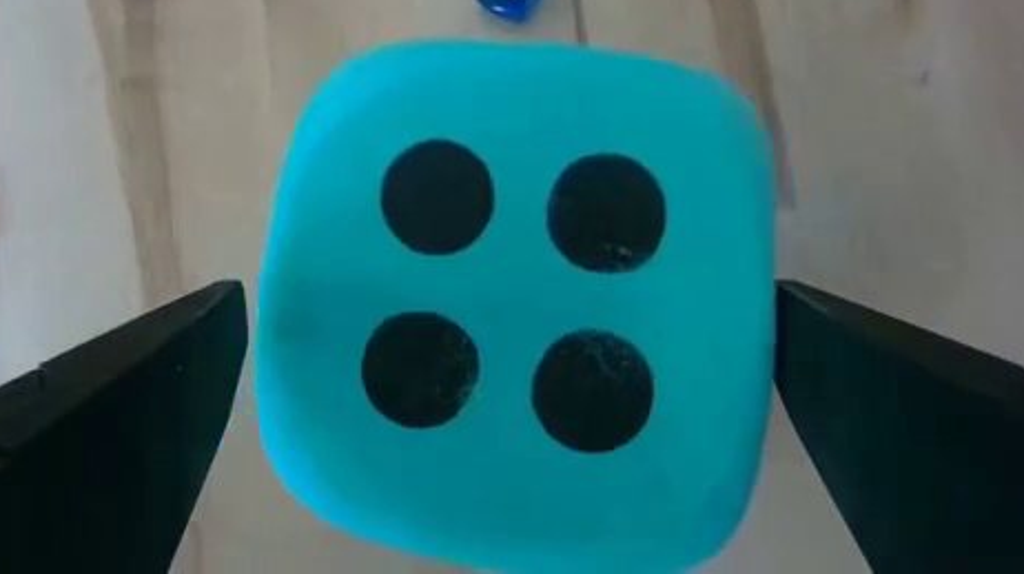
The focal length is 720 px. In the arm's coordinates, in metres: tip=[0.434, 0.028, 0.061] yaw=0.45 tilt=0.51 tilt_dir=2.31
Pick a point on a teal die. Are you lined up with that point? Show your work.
Teal die: pixel (508, 304)
Where the gripper would land: (509, 306)
Error right in the picture ≈ 0.001 m
Error up in the picture ≈ 0.000 m
Picture right, in the arm's axes = (cos(yaw), sin(yaw)) = (cos(0.45), sin(0.45)) = (0.900, 0.435)
Picture up, in the arm's axes = (-sin(yaw), cos(yaw)) = (-0.435, 0.900)
Move = error right × picture right + error up × picture up = 0.001 × (0.900, 0.435) + 0.000 × (-0.435, 0.900) = (0.001, 0.000) m
New position = tip + move = (0.434, 0.028) + (0.001, 0.000) = (0.435, 0.028) m
Length of the move = √(0.001² + 0.000²) = 0.001 m
Lined up (within 0.02 m)? 0.001 < 0.02, so yes
